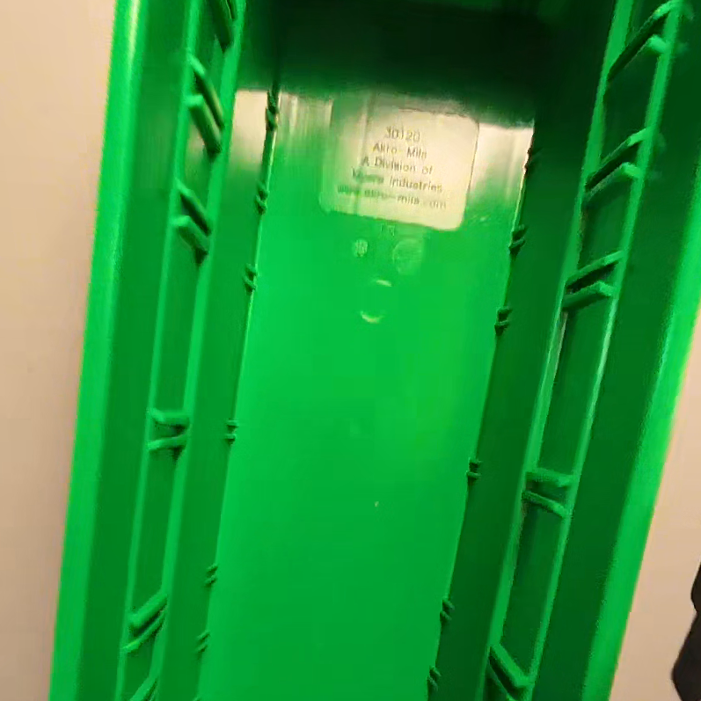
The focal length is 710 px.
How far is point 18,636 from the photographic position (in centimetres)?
21.9

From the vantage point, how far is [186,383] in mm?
158

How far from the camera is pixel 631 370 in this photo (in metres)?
0.13

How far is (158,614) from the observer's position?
0.478 feet

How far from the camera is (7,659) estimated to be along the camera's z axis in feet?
0.71

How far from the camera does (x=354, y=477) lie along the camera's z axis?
0.19 meters

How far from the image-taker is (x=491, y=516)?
6.64 inches

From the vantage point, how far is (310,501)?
190 mm
